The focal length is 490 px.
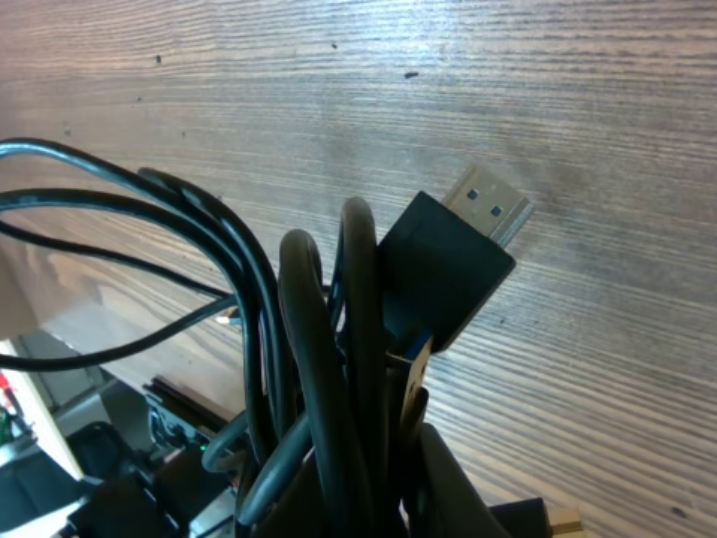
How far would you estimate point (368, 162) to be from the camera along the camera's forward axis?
25.4 centimetres

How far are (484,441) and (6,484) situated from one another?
2426mm

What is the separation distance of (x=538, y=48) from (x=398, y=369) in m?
0.148

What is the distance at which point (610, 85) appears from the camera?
0.169 m

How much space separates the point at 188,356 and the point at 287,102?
0.337 m

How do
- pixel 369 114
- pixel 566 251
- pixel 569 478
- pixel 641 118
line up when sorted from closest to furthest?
pixel 641 118
pixel 566 251
pixel 369 114
pixel 569 478

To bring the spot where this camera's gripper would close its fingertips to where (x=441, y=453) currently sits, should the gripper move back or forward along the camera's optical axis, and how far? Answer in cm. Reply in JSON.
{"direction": "back", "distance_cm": 1.8}

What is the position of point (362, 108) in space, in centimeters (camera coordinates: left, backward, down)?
(-0.2, -24.2, -8.0)

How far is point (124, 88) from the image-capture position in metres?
0.369

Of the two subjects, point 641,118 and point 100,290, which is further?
point 100,290

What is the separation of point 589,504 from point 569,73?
226mm

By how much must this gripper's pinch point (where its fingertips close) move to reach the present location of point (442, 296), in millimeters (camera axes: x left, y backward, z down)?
(-13, -7, -29)

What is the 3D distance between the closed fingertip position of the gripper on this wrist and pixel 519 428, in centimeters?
20.2

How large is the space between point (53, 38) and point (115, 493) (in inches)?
15.51

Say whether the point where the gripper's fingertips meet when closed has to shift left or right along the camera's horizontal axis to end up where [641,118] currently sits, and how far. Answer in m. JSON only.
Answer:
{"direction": "right", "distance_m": 0.097}

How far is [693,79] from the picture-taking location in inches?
6.02

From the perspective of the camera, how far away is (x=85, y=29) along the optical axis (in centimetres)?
36.7

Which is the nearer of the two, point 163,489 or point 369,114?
point 369,114

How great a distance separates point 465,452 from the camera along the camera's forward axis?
12.09 inches

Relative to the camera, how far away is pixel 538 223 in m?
0.209

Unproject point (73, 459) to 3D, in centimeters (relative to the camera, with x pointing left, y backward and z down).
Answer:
(117.1, -205.4, 78.7)

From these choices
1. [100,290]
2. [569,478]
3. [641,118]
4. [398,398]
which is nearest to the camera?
[398,398]

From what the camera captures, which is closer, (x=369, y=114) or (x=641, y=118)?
(x=641, y=118)

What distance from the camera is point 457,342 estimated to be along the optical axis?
271 mm

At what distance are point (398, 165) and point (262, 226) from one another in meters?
0.129

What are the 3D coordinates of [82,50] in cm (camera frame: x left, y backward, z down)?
(21.3, -38.4, -17.0)

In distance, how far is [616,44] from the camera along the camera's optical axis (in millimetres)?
162
